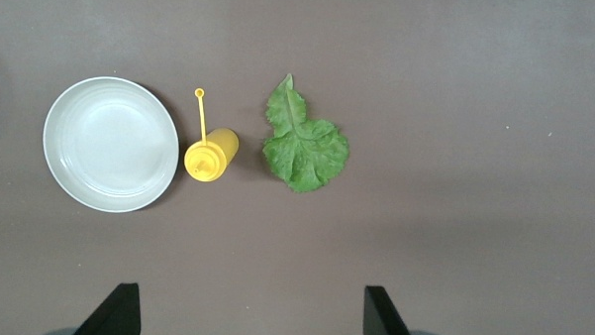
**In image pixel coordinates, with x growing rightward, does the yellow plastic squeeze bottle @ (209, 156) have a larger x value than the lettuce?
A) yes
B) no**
B

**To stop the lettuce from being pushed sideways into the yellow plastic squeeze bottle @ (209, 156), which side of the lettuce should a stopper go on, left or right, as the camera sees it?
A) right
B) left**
B

